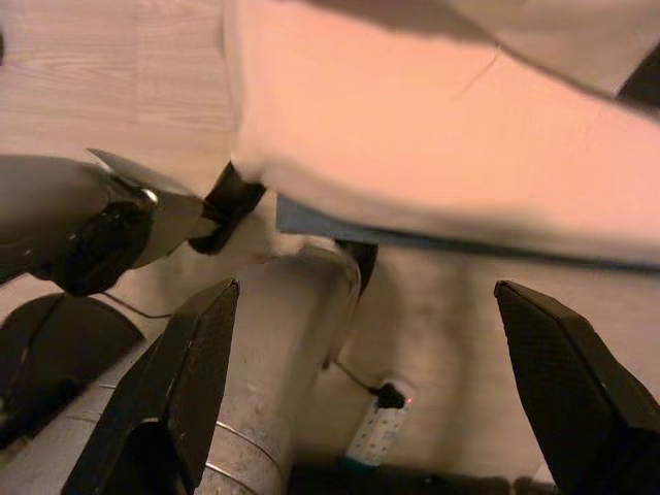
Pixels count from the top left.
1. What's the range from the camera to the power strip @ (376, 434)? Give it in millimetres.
666 millimetres
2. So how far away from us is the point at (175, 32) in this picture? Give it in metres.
0.577 metres
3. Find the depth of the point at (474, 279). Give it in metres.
0.619 metres
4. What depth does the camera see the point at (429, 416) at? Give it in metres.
0.655 metres
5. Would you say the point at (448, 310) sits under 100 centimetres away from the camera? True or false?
True
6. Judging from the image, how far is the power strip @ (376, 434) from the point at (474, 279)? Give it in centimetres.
29.3 centimetres
